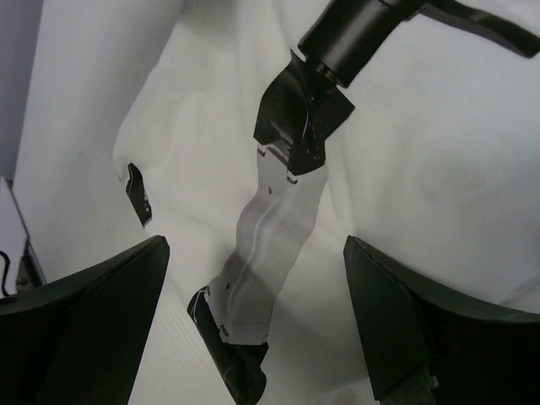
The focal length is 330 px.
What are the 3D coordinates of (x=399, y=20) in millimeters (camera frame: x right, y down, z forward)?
(48, -69, 121)

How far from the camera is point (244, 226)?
0.191 m

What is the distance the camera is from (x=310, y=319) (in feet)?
0.568

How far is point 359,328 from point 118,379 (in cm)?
8.6

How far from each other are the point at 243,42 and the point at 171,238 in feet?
0.442

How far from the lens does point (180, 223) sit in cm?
22.2

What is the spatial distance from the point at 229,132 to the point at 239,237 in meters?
0.066

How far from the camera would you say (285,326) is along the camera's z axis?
0.598 ft

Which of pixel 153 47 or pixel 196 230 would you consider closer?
pixel 196 230

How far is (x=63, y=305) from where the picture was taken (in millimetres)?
75

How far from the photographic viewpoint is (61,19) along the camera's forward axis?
0.434 m

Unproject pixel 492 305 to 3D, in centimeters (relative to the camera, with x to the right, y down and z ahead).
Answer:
(5.2, 2.3, 7.6)

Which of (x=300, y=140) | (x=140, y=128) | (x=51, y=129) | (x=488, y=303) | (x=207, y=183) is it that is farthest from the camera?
(x=51, y=129)

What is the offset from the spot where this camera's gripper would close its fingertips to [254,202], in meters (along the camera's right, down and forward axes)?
(-0.003, -0.019, 0.040)

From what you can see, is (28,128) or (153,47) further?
(28,128)

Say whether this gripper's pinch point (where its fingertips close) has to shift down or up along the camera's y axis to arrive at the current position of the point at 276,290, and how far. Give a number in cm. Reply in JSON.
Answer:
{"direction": "down", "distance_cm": 2.9}

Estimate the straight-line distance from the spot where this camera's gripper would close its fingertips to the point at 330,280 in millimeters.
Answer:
46

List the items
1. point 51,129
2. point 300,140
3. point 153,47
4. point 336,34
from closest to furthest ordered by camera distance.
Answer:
point 336,34 < point 300,140 < point 153,47 < point 51,129

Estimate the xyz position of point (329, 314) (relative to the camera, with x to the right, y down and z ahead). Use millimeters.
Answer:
(30, 54, 167)

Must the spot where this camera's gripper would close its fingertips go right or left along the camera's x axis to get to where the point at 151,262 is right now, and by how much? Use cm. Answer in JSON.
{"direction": "left", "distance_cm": 4.0}

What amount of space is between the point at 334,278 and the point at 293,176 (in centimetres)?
5.5

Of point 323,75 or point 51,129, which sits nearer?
point 323,75

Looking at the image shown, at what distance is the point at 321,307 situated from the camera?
17.0cm

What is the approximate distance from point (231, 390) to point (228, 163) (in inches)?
5.13

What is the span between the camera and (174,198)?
0.741 ft

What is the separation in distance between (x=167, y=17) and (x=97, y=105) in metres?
0.143

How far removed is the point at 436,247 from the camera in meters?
0.132
